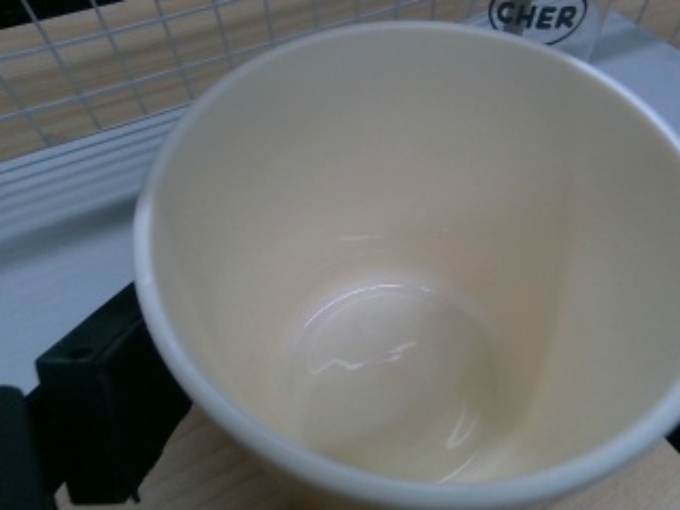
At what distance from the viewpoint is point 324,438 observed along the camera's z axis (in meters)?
0.120

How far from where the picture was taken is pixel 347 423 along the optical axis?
122 millimetres

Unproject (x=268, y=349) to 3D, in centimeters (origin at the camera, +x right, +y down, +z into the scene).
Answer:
(-1.9, 2.5, 12.4)

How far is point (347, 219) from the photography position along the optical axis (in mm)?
126

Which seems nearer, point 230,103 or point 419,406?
point 230,103

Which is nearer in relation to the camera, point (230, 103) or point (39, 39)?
point (230, 103)

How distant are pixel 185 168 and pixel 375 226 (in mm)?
64

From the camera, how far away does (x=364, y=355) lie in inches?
5.28

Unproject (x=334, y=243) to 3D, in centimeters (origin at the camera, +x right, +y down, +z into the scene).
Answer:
(-0.1, -0.3, 13.0)

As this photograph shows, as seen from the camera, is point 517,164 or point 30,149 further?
point 30,149

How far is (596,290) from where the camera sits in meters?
0.089

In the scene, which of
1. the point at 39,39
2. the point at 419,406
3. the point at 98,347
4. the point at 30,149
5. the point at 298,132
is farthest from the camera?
the point at 39,39

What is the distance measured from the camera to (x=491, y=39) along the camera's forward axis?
3.45 inches

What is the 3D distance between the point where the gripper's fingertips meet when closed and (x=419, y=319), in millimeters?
32

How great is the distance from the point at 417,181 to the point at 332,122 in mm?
29

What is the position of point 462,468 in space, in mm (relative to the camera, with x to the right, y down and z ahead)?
(30, 53, 112)

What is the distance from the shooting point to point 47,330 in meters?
0.178

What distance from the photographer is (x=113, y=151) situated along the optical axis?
233 millimetres

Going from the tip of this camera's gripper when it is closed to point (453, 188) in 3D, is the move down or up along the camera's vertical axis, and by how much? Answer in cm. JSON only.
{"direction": "up", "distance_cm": 2.4}

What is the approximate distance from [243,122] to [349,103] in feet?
0.077

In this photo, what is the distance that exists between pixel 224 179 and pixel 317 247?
0.043m

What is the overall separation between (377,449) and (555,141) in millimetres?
85

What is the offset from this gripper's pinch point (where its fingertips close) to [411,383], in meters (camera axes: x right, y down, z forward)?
(0.006, 0.028, 0.015)

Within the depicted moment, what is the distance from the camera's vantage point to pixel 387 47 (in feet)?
0.299

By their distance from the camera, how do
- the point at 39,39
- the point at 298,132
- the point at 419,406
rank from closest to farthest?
the point at 298,132 → the point at 419,406 → the point at 39,39

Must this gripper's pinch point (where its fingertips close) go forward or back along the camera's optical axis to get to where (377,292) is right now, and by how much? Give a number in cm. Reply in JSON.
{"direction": "forward", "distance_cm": 3.4}

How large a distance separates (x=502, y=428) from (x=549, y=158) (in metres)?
0.066
